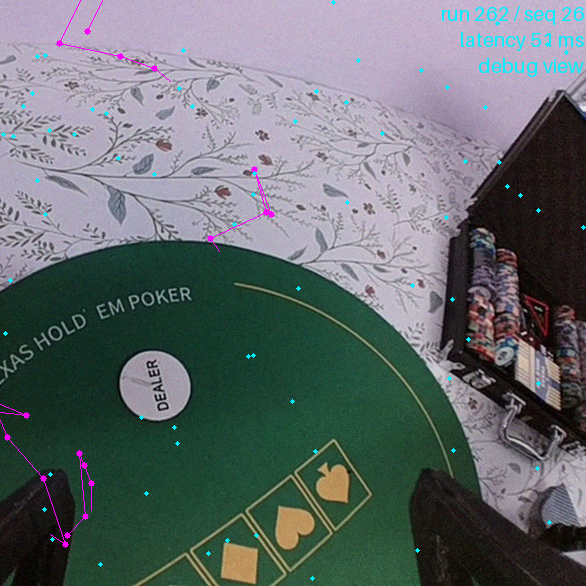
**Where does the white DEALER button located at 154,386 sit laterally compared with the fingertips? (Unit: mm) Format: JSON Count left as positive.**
{"left_mm": 57}

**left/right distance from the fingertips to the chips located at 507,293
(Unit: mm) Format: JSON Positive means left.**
{"left_mm": -298}

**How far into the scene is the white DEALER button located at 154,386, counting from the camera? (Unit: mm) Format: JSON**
{"value_mm": 261}

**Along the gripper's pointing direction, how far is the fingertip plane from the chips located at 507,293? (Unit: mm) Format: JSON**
{"value_mm": 300}

